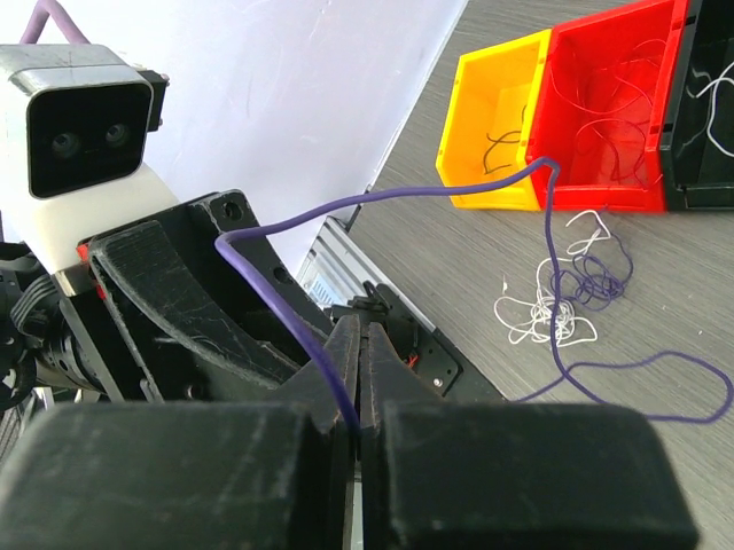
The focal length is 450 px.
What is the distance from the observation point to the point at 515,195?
49.2 centimetres

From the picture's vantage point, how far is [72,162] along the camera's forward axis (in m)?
0.15

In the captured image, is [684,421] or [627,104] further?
[627,104]

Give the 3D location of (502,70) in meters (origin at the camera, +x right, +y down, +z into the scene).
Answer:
(0.159, -0.243, 0.530)

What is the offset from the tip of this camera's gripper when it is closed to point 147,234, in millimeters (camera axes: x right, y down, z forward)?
(-72, -32, 1)

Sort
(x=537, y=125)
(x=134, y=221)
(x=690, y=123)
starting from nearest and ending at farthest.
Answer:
(x=134, y=221) < (x=690, y=123) < (x=537, y=125)

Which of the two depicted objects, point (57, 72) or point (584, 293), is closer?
point (57, 72)

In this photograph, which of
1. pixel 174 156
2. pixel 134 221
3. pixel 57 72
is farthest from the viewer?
pixel 174 156

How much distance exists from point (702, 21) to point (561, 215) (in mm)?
202

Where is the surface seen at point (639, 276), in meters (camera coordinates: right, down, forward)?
(0.257, 0.002, 0.423)

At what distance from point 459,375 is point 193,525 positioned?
1.807 ft

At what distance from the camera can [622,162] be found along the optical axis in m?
0.45

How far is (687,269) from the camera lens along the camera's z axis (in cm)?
39.4

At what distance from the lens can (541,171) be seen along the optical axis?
1.497 ft

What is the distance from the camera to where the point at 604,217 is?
18.00 inches

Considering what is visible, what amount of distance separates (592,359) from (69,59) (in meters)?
0.46

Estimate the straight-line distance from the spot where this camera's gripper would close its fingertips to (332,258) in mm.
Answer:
658

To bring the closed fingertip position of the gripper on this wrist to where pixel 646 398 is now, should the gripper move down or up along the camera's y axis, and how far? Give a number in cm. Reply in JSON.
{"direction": "down", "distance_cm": 9.4}

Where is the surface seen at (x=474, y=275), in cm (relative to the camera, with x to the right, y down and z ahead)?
(13.3, 0.1, 56.7)

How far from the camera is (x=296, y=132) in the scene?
2.357ft

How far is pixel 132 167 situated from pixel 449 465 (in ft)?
0.60

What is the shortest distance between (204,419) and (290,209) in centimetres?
77.9

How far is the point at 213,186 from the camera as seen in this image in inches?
27.76

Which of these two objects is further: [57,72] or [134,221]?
[134,221]

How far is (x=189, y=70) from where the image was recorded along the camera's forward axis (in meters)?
0.60

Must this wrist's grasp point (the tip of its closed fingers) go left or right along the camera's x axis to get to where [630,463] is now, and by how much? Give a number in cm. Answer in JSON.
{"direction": "right", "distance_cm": 2.1}

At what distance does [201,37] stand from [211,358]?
58.3 centimetres
